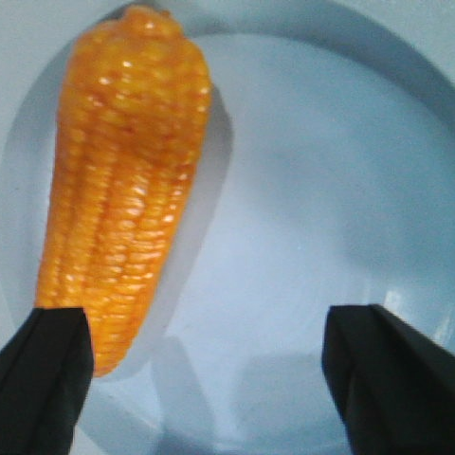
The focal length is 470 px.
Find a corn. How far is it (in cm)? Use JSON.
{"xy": [135, 106], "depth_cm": 12.6}
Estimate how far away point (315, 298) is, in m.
0.161
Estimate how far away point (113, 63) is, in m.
0.125
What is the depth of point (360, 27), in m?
0.135
